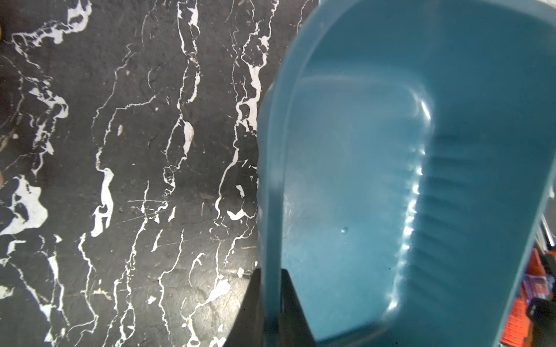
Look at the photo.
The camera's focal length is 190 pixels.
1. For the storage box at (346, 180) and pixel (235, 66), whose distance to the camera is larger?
pixel (235, 66)
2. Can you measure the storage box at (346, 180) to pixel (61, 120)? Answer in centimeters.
about 22.7 cm
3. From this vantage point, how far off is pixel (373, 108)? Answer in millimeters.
about 135 mm
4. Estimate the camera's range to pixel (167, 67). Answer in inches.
about 6.6 in
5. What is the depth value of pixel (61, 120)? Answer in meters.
about 0.155 m
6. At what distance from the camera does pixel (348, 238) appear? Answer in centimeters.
about 14.8 cm
